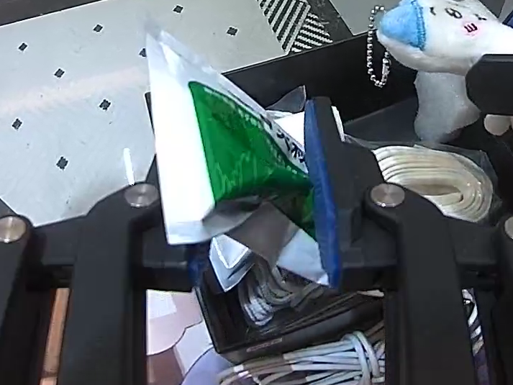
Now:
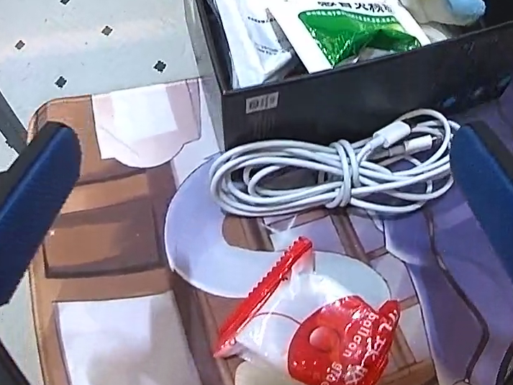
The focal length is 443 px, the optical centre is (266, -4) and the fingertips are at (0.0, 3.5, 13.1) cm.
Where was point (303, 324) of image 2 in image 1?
out of view
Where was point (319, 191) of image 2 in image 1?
[337, 381]
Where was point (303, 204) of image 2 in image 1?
out of view
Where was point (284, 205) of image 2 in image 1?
out of view
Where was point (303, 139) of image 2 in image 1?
[315, 344]
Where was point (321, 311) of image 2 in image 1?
out of view
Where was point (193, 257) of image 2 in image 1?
out of view
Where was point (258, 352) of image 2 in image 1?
out of view
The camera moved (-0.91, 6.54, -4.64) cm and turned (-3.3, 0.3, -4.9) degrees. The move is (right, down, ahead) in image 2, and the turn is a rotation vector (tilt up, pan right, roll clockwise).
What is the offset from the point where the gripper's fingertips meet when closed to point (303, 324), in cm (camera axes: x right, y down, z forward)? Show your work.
Match in image 1: out of view, so can't triangulate
Depth by eye ≈ 13.4 cm
Right of the camera ≈ 1.4 cm
Down from the camera ≈ 12.5 cm
Offset = (right, down, depth) - fingertips = (1.4, 12.5, 13.4) - (0.0, 3.5, 13.1) = (1.4, 9.0, 0.3) cm
Between the fingers? no
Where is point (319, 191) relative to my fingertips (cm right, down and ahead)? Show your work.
Match in image 1: (337, 381)
Lens distortion: too large to triangulate
Depth by eye ≈ 18.5 cm
Right of the camera ≈ 2.4 cm
Down from the camera ≈ 8.8 cm
Offset = (right, down, depth) - fingertips = (2.4, 8.8, 18.5) - (0.0, 3.5, 13.1) = (2.4, 5.3, 5.4) cm
Between the fingers? no
